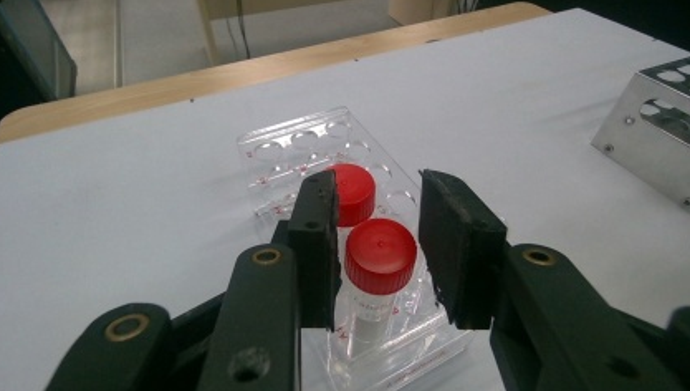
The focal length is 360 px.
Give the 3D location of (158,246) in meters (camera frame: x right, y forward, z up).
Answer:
(-0.134, 0.254, -0.036)

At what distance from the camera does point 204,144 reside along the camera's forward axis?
1.089 feet

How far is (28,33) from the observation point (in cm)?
124.5

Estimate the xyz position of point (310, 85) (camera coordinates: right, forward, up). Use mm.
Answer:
(-39, 403, 123)

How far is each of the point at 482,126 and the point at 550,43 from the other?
232 mm

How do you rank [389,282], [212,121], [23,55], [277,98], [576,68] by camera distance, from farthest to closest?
[23,55] → [576,68] → [277,98] → [212,121] → [389,282]

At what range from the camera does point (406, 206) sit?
0.633 ft

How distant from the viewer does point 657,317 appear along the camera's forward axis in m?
0.221

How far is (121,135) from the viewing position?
1.118ft

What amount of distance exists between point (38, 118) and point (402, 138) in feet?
1.303

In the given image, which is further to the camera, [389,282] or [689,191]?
[689,191]

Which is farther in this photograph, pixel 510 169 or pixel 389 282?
pixel 510 169

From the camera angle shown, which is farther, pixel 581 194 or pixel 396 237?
pixel 581 194

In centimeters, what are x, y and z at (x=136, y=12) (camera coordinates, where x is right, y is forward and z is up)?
(-136.5, 232.3, 119.8)

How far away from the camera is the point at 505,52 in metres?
0.462

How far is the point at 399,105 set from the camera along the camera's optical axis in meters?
0.377

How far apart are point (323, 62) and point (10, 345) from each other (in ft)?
1.362

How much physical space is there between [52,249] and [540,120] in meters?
0.435

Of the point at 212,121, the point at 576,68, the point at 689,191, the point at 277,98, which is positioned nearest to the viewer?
the point at 689,191

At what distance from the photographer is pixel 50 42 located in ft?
4.671

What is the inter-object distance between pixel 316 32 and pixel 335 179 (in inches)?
85.66

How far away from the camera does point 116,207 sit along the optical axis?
279mm

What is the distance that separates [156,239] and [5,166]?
6.99 inches
